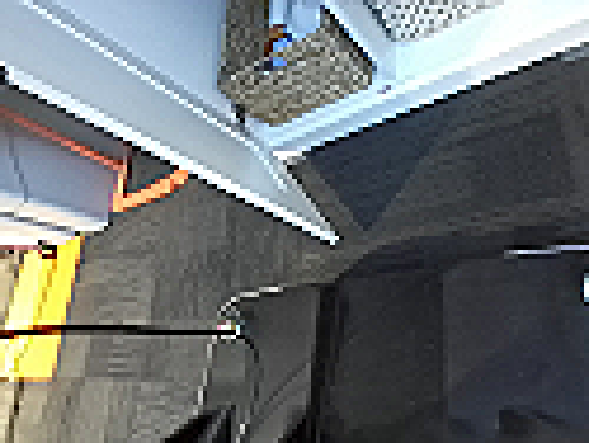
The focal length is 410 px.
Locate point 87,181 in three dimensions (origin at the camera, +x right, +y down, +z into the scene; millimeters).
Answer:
(-820, -158, 1635)

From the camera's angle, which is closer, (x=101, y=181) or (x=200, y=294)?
(x=200, y=294)

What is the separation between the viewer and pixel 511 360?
43.4cm

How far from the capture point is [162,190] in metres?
1.488

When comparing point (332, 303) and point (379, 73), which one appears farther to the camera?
point (379, 73)

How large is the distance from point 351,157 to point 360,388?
2.027 feet

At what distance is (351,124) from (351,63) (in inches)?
6.92

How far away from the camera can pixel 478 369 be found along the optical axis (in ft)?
1.474

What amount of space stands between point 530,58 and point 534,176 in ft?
0.809

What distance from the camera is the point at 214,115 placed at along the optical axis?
947 mm

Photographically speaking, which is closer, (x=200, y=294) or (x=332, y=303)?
(x=332, y=303)

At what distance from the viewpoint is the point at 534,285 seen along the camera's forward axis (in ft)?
1.480

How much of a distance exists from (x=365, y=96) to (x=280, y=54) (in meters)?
0.226

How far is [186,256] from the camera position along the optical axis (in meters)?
1.301

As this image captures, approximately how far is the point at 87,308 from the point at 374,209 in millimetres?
1229

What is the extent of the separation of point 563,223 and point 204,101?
0.790 metres

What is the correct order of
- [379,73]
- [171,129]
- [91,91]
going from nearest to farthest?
[91,91] → [171,129] → [379,73]

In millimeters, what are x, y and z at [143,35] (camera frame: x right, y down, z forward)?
(-324, -400, 888)

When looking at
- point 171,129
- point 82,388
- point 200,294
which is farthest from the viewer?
point 82,388

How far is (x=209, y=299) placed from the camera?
3.847ft

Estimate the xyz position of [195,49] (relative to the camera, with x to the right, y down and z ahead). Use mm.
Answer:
(-239, -415, 998)

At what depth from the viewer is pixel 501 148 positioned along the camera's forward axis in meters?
0.806

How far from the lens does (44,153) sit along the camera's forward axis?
152.6 cm
